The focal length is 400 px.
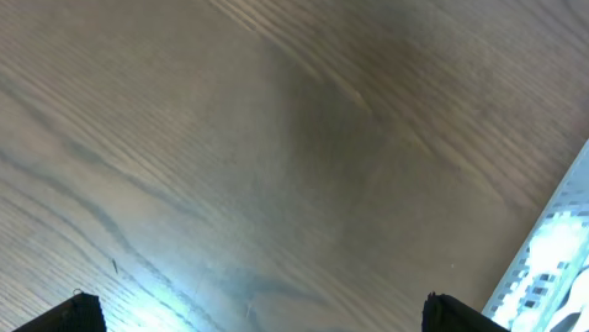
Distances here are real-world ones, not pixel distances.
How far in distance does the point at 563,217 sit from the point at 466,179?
90mm

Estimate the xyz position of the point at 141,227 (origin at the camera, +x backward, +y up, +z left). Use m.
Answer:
(-0.369, -0.059, 0.147)

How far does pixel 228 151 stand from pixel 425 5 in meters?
0.26

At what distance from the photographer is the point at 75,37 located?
385 millimetres

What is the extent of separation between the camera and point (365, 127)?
1.355 ft

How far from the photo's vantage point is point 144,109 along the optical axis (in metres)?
0.39

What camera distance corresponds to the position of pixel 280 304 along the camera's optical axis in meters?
0.38

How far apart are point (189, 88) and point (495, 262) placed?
0.35 metres

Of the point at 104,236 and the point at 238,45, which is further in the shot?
the point at 238,45

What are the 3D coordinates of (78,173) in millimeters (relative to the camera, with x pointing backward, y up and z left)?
(-367, -7, 208)

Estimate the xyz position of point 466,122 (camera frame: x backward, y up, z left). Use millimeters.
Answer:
(-429, 44, -175)

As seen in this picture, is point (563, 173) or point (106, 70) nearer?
point (106, 70)

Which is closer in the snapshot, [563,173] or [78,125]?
[78,125]

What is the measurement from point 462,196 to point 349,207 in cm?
11.7

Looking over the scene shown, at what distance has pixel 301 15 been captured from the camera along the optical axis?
421mm

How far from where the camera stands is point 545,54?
45.3 centimetres

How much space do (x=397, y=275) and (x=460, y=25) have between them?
27.2 centimetres

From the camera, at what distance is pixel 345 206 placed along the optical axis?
0.40 metres

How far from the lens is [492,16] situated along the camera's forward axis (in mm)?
451

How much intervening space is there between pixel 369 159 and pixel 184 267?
8.22 inches

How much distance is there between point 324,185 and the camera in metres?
0.40
